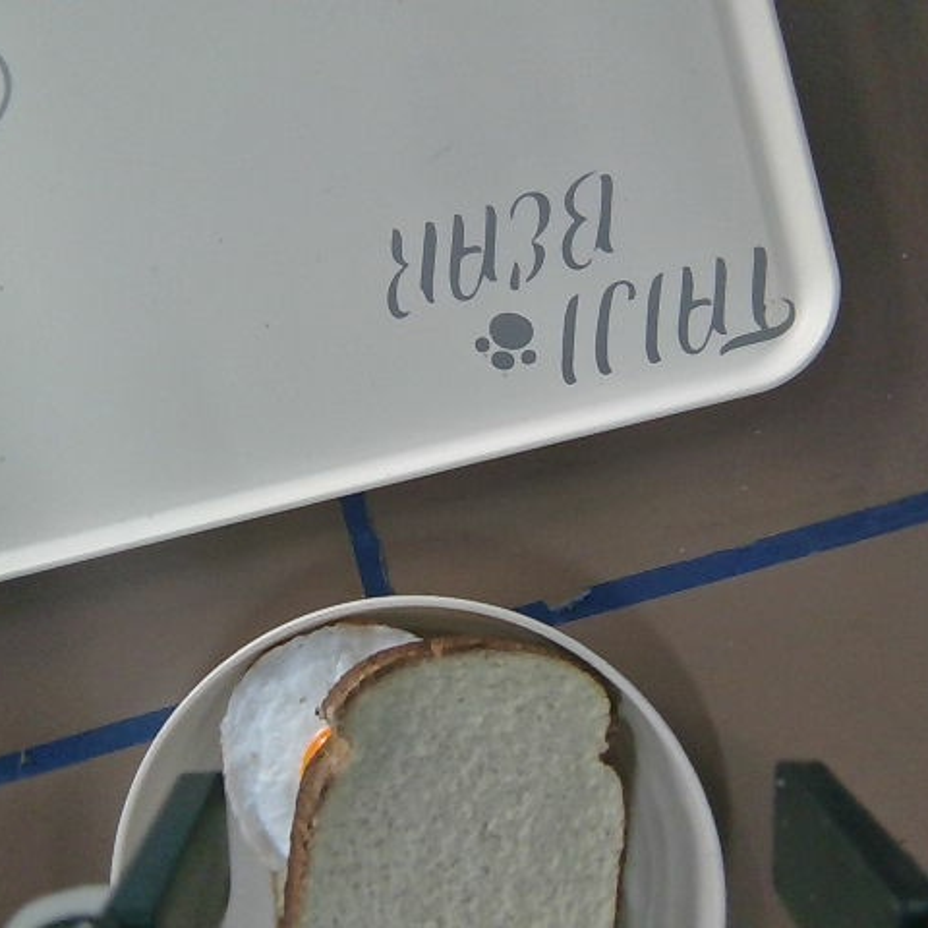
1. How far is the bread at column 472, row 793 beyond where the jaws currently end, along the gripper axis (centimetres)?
Something like 10.8 centimeters.
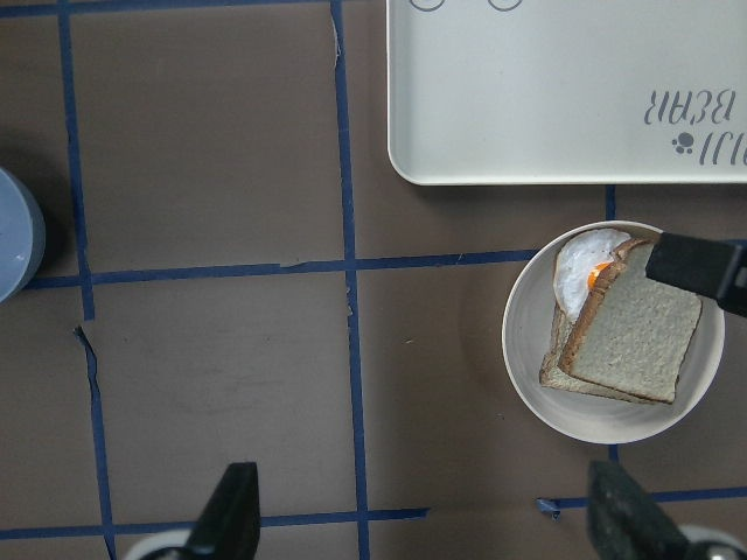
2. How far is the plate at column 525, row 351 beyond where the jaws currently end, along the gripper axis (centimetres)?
Something like 33.4 centimeters.
